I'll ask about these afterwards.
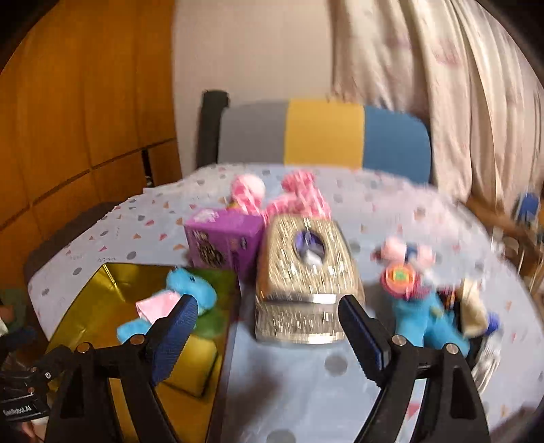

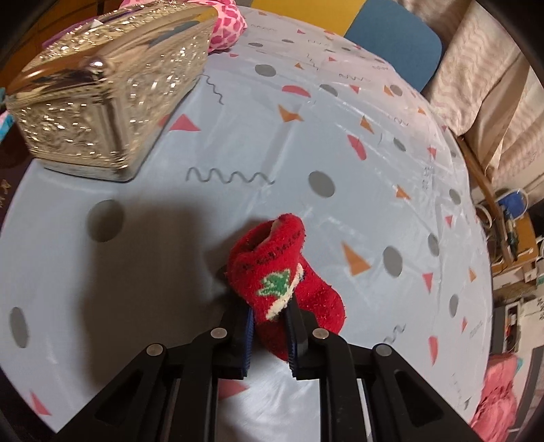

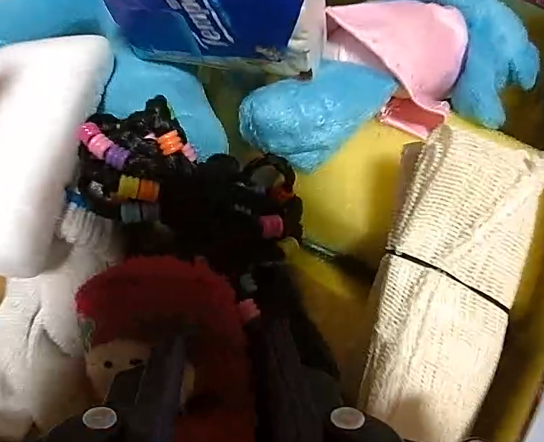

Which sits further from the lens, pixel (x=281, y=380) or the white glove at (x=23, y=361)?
The more distant is the white glove at (x=23, y=361).
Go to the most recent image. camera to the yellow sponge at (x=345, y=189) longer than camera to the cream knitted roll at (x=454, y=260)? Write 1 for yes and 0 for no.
1
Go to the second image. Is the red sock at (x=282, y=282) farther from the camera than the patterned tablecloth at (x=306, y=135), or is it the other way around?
The more distant is the patterned tablecloth.
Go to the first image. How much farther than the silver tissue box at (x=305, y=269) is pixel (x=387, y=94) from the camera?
Roughly 564 millimetres farther from the camera.
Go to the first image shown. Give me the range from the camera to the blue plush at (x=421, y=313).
214 millimetres, roughly.
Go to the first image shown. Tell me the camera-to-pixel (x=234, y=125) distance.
Its depth is about 1001 millimetres.
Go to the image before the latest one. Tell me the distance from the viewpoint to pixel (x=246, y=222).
Its depth is about 144 millimetres.
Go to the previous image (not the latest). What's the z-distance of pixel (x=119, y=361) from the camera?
About 85 millimetres.
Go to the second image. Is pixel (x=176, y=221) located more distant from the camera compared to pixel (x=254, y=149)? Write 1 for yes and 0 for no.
0
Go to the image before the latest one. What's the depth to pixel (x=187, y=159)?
I'd say 147 millimetres.
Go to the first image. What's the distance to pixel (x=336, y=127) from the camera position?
The camera is 849 millimetres from pixel (x=336, y=127).
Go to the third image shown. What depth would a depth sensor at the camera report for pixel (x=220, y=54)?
146 millimetres, roughly.
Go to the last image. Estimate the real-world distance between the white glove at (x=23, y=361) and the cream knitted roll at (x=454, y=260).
About 136 millimetres.
